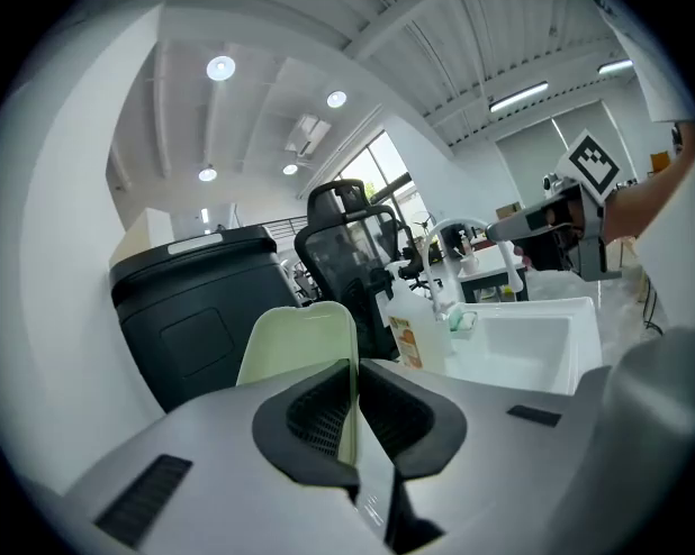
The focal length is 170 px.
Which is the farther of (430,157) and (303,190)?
(303,190)

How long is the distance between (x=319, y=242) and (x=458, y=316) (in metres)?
0.581

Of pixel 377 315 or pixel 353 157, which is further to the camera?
pixel 353 157

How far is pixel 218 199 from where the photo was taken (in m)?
4.654

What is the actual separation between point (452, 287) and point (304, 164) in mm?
6420

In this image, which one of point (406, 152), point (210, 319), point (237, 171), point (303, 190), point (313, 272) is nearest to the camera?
point (210, 319)

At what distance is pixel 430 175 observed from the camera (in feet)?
13.202

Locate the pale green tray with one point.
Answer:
(295, 340)

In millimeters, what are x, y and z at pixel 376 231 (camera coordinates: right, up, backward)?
(135, 217, -787)

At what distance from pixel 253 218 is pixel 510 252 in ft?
21.873

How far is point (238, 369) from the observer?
368 millimetres

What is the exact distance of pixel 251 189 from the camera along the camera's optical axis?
17.432 ft

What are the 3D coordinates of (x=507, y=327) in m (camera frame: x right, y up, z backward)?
(0.506, -0.159, -0.406)

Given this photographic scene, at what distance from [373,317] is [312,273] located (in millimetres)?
335

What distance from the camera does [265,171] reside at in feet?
18.201

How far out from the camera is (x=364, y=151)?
511.1 centimetres

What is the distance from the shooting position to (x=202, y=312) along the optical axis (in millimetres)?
348

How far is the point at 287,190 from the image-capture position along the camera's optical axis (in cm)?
620.9
